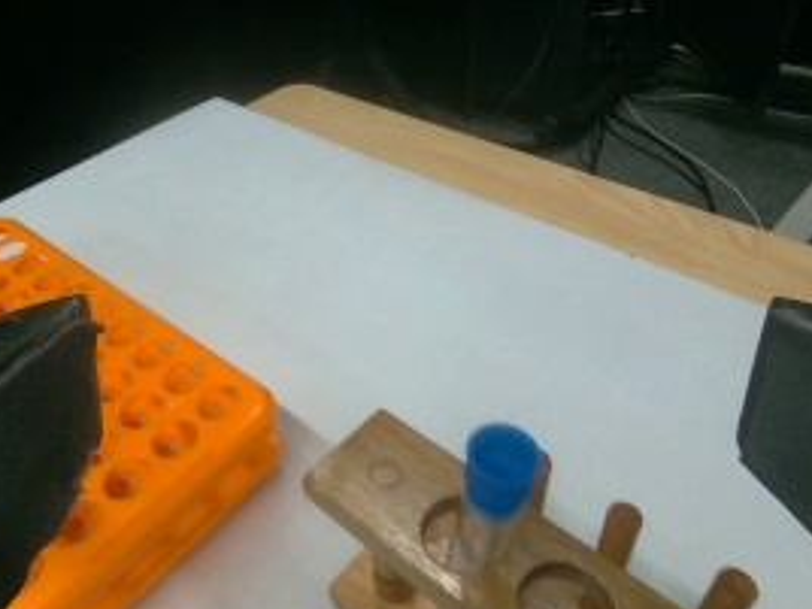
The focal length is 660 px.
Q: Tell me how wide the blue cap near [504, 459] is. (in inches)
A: Approximately 0.6 inches
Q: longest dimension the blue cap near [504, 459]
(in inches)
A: Approximately 0.8 inches
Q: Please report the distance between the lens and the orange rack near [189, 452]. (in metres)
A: Approximately 0.246 metres
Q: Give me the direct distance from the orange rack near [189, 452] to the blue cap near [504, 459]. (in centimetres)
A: Approximately 14.1 centimetres
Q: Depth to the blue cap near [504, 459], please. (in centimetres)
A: Approximately 14.4 centimetres
